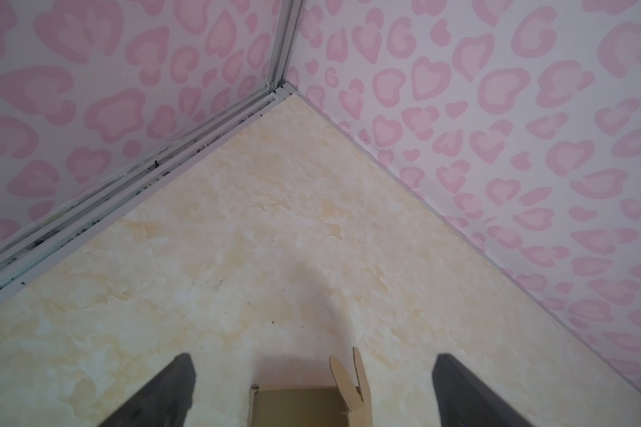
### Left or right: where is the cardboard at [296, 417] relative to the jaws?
left

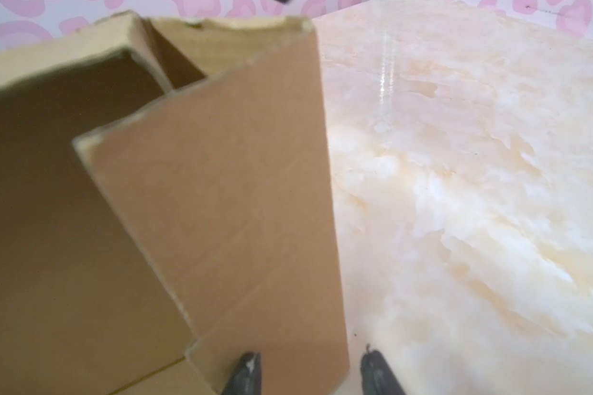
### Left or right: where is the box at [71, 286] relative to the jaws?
left

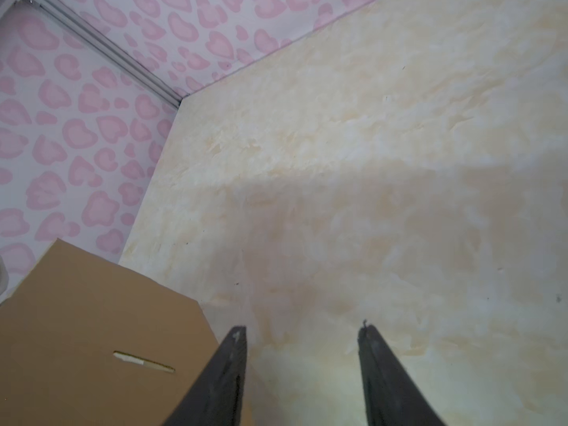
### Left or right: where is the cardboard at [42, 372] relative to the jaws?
left

